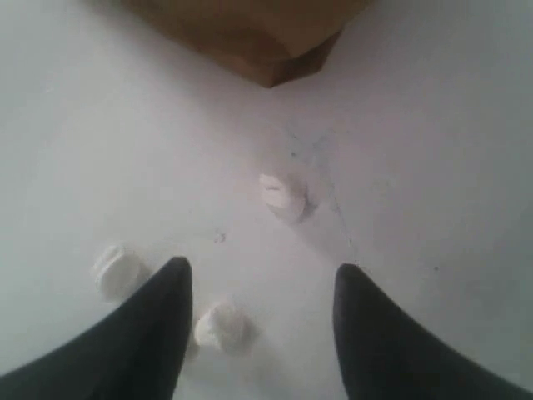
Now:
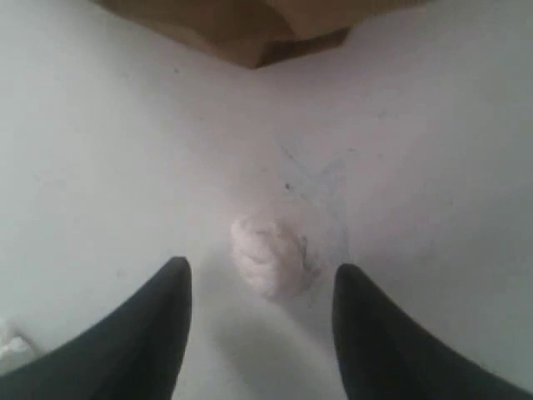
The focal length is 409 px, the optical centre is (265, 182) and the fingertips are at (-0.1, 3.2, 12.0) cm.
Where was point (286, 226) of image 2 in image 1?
[293, 177]
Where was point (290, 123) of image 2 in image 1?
[293, 117]
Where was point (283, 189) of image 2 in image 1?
[290, 156]
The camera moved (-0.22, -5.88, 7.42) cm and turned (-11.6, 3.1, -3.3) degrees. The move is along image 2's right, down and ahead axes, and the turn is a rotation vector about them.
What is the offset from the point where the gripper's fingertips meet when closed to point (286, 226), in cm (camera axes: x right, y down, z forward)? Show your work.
Match in image 1: (293, 177)
Lens distortion: small
With the camera's turn undone = (293, 177) rotated by (11.6, -3.1, 3.3) degrees = (274, 94)
Parallax in y = 94 - 226 = -132 px
Pixels from centre = 94 - 182 = -88 px
Depth = (focal length · move down - pixels from centre · move ahead) / parallax = (409 · (-5.88) - (-88) · 7.42) / (-132) = (-2404.92 - (-652.96)) / (-132) = -1751.96 / (-132) = 13.3 cm
Right of the camera = (x - centre x) · depth / focal length = (286 - 265) · 13.3 / 409 = 0.7 cm
Down from the camera = (y - centre y) · depth / focal length = (226 - 182) · 13.3 / 409 = 1.4 cm
From the fingertips = (right, down, depth) - fingertips = (0.7, 1.4, 13.3) - (-0.1, 3.2, 12.0) = (0.8, -1.8, 1.3) cm
Would closing now pinch that exact spot? no
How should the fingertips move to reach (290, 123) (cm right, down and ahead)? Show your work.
Match in image 1: (293, 117)
Lens distortion: small
With the camera's turn undone = (293, 117) rotated by (11.6, -3.1, 3.3) degrees = (278, 30)
Parallax in y = 30 - 123 = -93 px
Pixels from centre = 30 - 182 = -152 px
Depth = (focal length · move down - pixels from centre · move ahead) / parallax = (409 · (-5.88) - (-152) · 7.42) / (-93) = (-2404.92 - (-1127.84)) / (-93) = -1277.08 / (-93) = 13.7 cm
Right of the camera = (x - centre x) · depth / focal length = (290 - 265) · 13.7 / 409 = 0.8 cm
Down from the camera = (y - centre y) · depth / focal length = (123 - 182) · 13.7 / 409 = -2.0 cm
From the fingertips = (right, down, depth) - fingertips = (0.8, -2.0, 13.7) - (-0.1, 3.2, 12.0) = (0.9, -5.2, 1.7) cm
Would closing now pinch that exact spot? no
